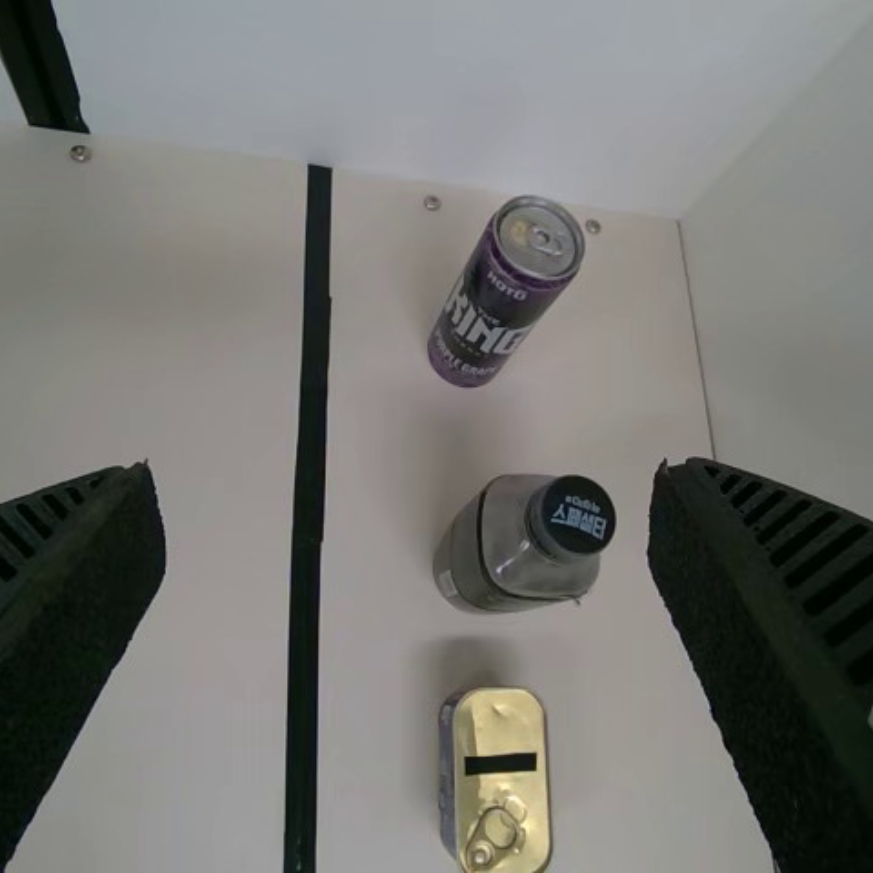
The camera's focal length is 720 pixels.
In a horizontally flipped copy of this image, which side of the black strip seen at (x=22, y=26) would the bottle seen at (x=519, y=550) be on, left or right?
Left.
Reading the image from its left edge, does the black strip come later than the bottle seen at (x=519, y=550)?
No.
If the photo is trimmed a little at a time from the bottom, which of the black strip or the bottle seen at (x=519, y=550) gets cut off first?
The bottle.
